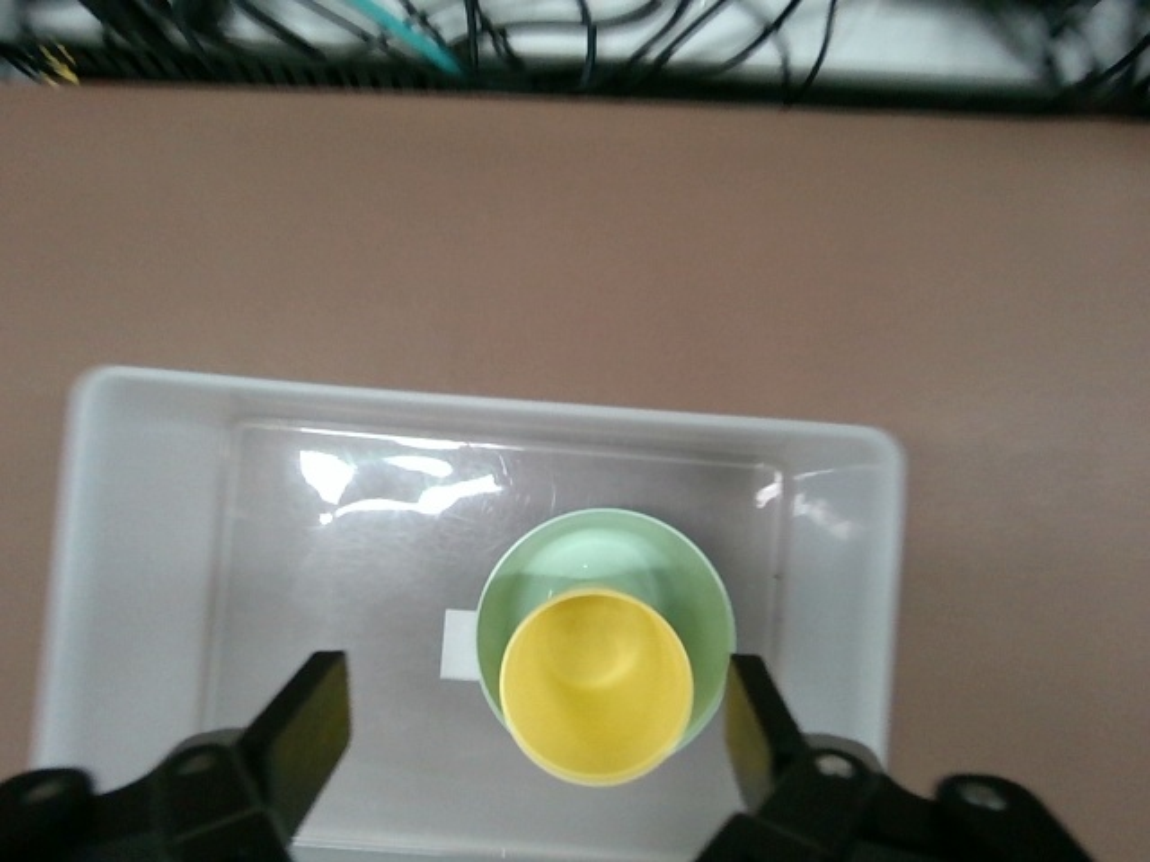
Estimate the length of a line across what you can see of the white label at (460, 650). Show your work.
True span ~ 3.5 cm
Endpoints: (460, 611), (460, 679)
Apparent span = 679 - 611 = 68 px
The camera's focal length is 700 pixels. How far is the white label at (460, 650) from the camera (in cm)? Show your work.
Depth = focal length * true span / apparent span = 700 * 3.5 / 68 = 36.0 cm
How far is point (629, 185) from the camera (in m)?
0.374
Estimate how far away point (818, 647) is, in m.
0.328
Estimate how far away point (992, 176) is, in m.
0.380
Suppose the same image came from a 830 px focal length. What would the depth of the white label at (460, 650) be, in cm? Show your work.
Depth = focal length * true span / apparent span = 830 * 3.5 / 68 = 42.7 cm
